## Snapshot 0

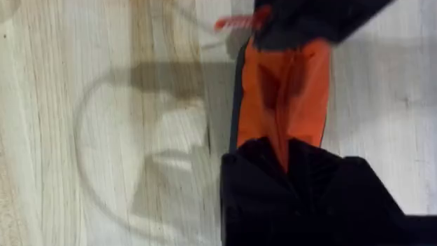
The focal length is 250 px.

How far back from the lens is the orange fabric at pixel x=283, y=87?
17.6 centimeters

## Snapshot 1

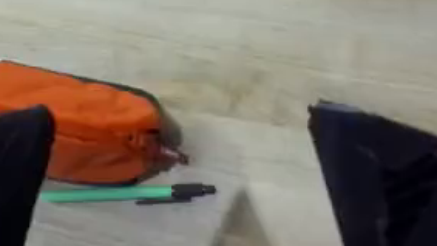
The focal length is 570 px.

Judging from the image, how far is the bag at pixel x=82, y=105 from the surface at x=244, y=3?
17.8 centimeters

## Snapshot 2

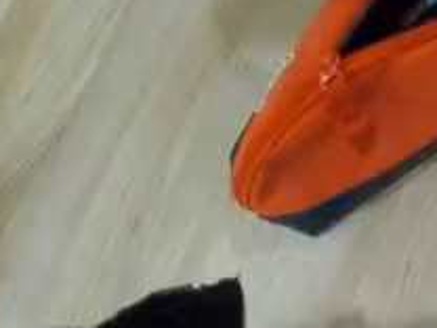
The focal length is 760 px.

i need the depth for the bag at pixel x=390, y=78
38.5 centimeters

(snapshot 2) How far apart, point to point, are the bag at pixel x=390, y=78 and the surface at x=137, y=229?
19.5 centimeters

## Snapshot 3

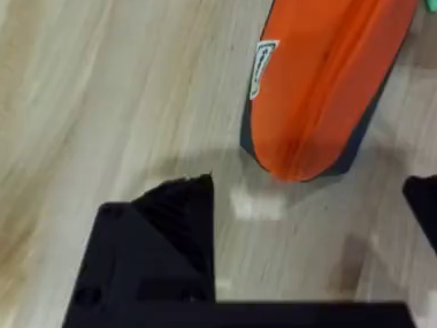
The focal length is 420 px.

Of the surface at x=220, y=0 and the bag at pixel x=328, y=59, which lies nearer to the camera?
the bag at pixel x=328, y=59

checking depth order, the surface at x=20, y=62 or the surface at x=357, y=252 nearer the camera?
the surface at x=357, y=252

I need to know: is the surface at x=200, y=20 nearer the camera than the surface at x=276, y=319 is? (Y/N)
N

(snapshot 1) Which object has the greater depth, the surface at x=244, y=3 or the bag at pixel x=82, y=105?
the surface at x=244, y=3

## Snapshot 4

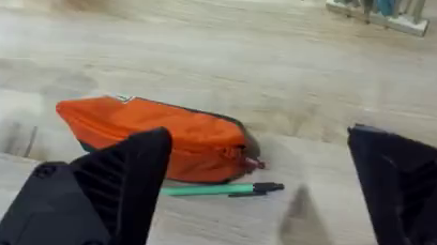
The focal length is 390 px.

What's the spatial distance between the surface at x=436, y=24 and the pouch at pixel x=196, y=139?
32.4 centimeters

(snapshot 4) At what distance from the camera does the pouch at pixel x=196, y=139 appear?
41.1 centimeters

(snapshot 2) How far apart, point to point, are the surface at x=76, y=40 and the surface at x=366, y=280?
26.6 centimeters

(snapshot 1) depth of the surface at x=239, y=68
48.3 centimeters

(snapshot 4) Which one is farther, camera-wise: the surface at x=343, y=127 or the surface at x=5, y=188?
the surface at x=5, y=188

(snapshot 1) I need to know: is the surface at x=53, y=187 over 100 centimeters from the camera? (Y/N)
N

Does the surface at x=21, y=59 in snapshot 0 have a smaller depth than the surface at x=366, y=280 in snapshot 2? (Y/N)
Y

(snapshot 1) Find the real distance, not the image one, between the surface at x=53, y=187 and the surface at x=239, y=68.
18.8 centimeters

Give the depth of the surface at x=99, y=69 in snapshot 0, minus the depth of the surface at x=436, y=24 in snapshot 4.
-19.5 centimeters

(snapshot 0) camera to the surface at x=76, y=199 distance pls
26.5 centimeters

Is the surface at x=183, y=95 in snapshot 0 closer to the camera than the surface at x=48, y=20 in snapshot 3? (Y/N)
Y

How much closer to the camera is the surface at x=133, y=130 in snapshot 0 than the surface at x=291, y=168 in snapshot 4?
19.2 centimeters

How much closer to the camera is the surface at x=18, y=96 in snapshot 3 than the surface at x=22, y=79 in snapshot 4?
28.2 centimeters

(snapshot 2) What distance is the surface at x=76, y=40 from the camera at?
55.1 centimeters

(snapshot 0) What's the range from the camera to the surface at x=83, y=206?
26.5 centimeters

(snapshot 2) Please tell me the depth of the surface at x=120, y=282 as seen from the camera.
48.7 centimeters

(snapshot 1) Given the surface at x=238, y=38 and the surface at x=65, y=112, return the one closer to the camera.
the surface at x=65, y=112

